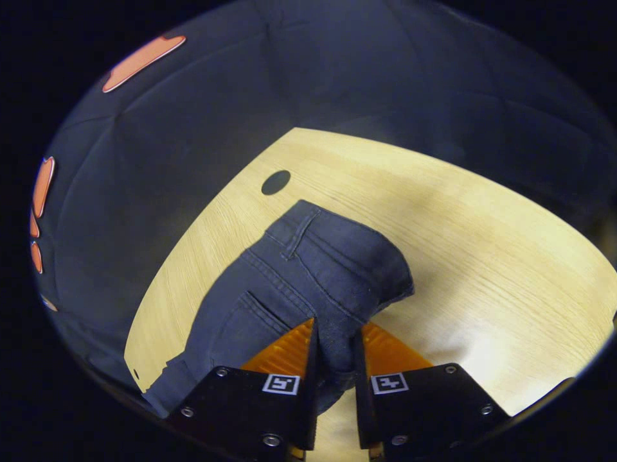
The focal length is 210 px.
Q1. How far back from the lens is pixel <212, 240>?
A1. 32.1 cm

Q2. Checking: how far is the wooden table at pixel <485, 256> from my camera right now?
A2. 13.4 cm

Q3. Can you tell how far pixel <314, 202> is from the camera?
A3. 26.1 cm

